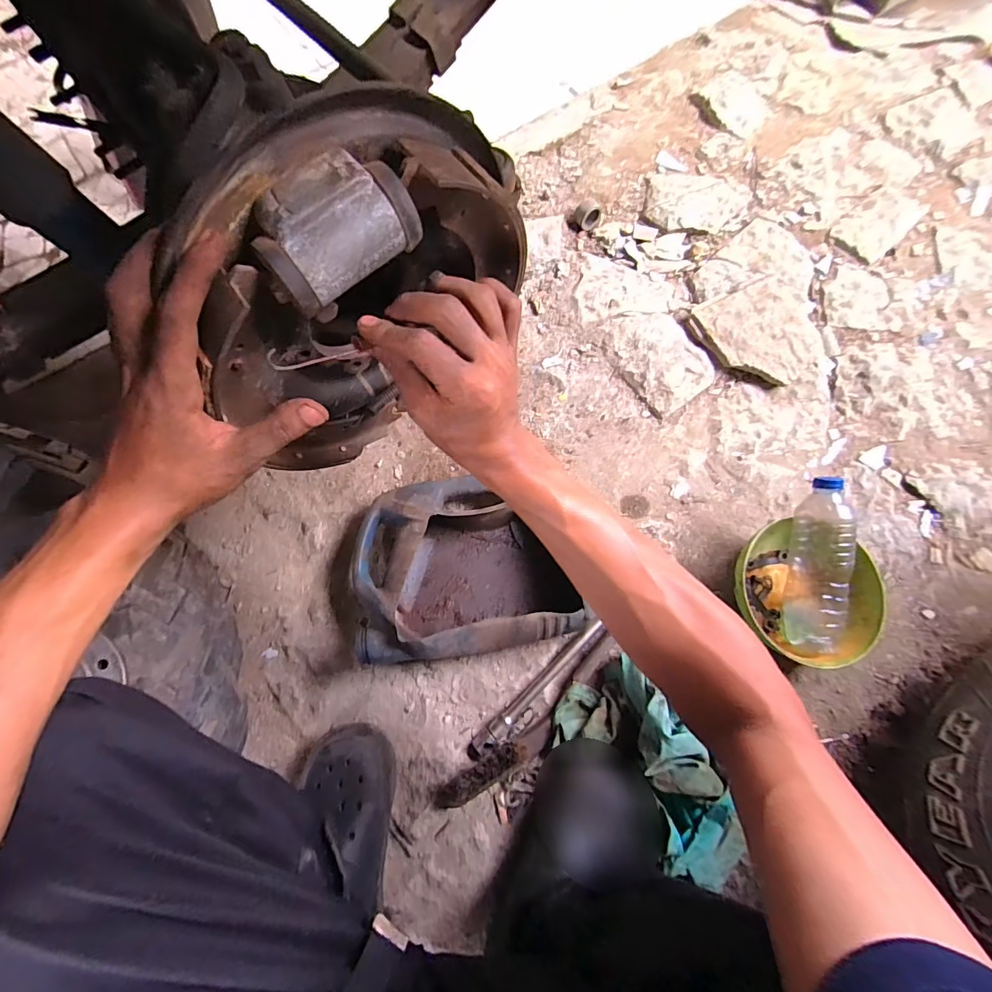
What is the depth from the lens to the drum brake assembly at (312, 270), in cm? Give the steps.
Edge pixels: (477, 125), (208, 413)
True size parallel to the image plane: about 27.9 cm
Size in the image = sqrt((477 - 208)^2 + (413 - 125)^2) = 394 px
Focal length: about 460 px
Depth = focal length * true size / size in the image = 460 * 27.9 / 394 = 32.6 cm
